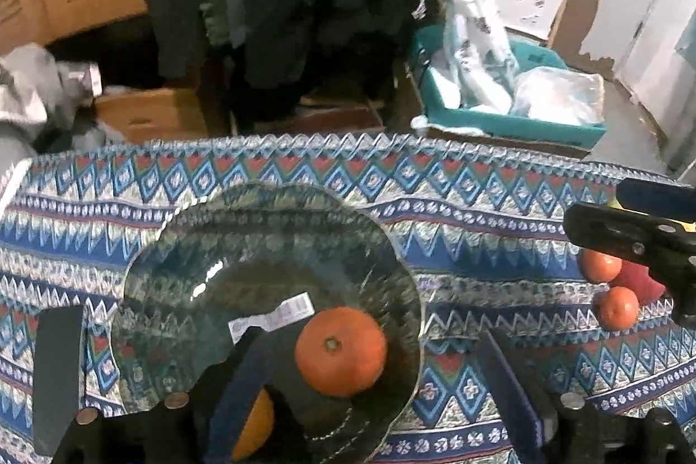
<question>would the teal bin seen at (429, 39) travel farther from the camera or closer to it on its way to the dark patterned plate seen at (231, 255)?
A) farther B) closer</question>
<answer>B</answer>
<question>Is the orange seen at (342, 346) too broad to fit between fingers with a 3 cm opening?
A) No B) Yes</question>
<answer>B</answer>
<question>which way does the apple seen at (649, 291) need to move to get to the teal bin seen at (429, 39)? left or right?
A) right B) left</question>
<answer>B</answer>
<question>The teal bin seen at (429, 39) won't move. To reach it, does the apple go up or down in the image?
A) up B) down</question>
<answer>A</answer>
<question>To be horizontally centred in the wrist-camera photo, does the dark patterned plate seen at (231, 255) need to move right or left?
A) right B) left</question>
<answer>A</answer>
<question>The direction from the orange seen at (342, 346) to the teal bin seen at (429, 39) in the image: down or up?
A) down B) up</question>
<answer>B</answer>
